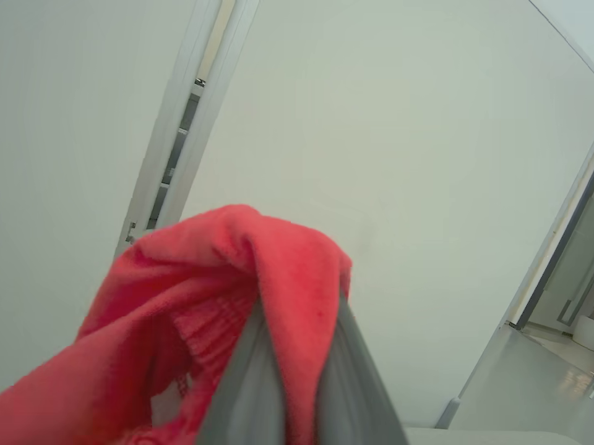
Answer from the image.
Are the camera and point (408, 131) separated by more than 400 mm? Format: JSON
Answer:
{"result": true}
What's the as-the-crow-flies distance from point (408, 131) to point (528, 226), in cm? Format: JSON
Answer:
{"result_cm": 51.1}
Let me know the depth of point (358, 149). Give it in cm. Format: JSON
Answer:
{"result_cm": 62.2}
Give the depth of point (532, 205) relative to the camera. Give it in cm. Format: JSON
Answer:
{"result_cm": 84.2}
